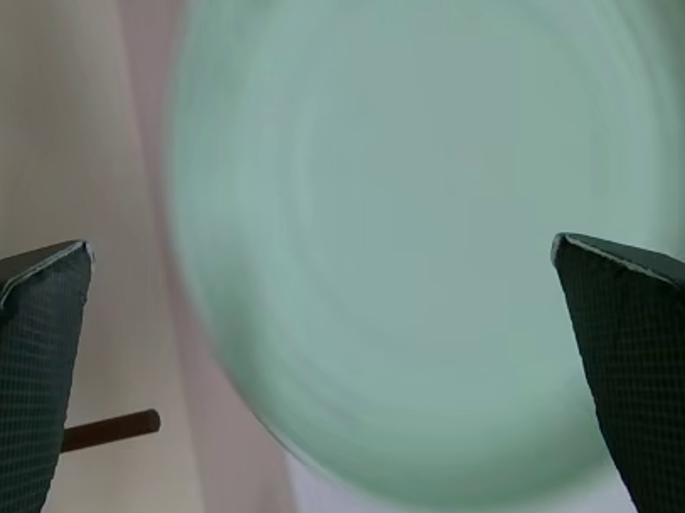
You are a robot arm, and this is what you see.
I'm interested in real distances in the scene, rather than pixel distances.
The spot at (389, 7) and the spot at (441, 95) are 3.0cm apart.
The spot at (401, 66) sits 19.9cm from the camera.
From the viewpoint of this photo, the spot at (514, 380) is 19.5cm away.
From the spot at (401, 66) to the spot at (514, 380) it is 9.7cm.
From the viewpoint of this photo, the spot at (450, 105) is 20.3cm away.
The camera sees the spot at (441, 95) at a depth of 20.2cm.
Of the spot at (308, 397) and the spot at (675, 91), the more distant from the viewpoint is the spot at (675, 91).
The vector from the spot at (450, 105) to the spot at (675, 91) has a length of 7.2cm.
